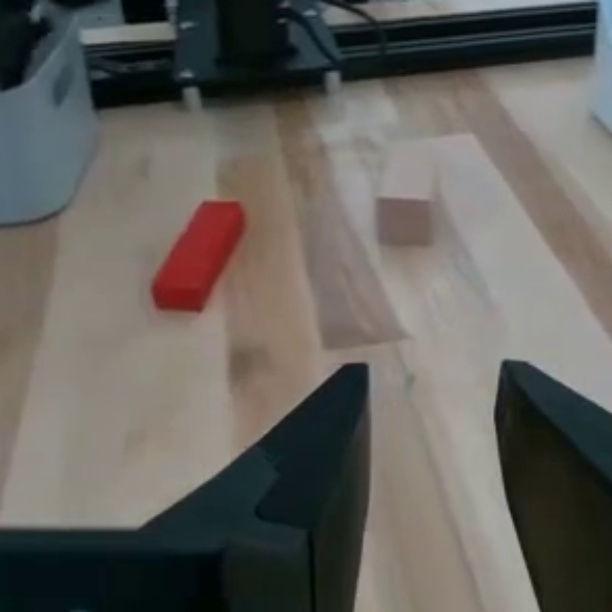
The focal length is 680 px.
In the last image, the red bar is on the left.
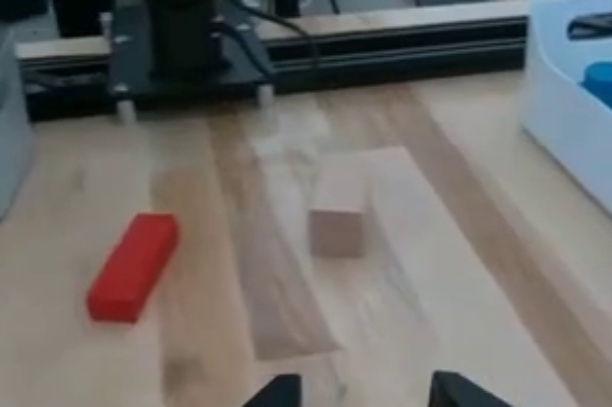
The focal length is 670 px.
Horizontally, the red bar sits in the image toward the left.
